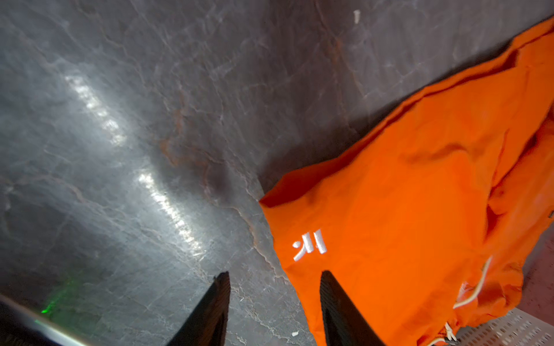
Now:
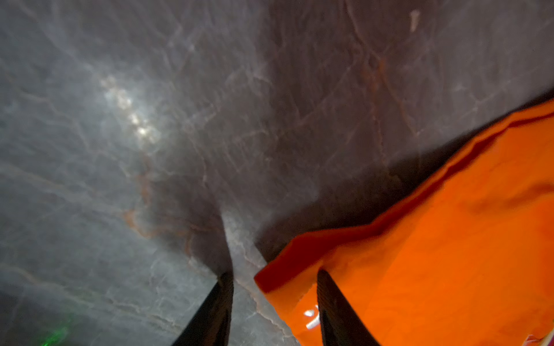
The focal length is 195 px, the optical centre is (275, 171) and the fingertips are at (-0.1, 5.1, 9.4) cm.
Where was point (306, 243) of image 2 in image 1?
[293, 179]
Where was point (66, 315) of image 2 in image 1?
[101, 237]
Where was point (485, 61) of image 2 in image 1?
[403, 48]
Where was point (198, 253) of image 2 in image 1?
[212, 183]
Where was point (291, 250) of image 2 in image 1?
[282, 184]
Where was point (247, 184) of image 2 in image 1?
[251, 125]
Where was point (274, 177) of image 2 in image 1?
[270, 121]
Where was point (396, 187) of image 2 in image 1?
[355, 138]
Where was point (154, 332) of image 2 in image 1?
[169, 262]
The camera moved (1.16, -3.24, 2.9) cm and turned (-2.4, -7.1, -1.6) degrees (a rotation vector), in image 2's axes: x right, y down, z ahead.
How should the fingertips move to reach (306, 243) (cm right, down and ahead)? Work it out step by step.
Same point in image 1: (293, 179)
Lens distortion: small
Corrected for the turn = (293, 179) rotated by (2.4, 7.1, 1.6) degrees = (318, 172)
Disparity in y = 172 - 243 = -71 px
Pixels from centre = 172 - 171 = 1 px
Depth = (focal length * move down - pixels from centre * move ahead) / disparity = (195 * (-3.24) - 1 * 2.9) / (-71) = (-631.8 - 2.9) / (-71) = -634.7 / (-71) = 8.9 cm
Right of the camera: about 1.5 cm
Down from the camera: about 3.1 cm
From the fingertips = (right, down, depth) - fingertips = (1.5, 3.1, 8.9) - (-0.1, 5.1, 9.4) = (1.6, -2.0, -0.5) cm
Is that point where the fingertips would close? no
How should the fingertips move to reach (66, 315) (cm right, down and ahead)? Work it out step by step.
Same point in image 1: (101, 237)
Lens distortion: small
Corrected for the turn = (101, 237) rotated by (2.4, 7.1, 1.6) degrees = (141, 218)
Disparity in y = 218 - 315 = -97 px
Pixels from centre = 218 - 171 = 47 px
Depth = (focal length * move down - pixels from centre * move ahead) / disparity = (195 * (-3.24) - 47 * 2.9) / (-97) = (-631.8 - 136.3) / (-97) = -768.1 / (-97) = 7.9 cm
Right of the camera: about -8.5 cm
Down from the camera: about 5.5 cm
From the fingertips = (right, down, depth) - fingertips = (-8.5, 5.5, 7.9) - (-0.1, 5.1, 9.4) = (-8.4, 0.4, -1.5) cm
Is that point where the fingertips would close? no
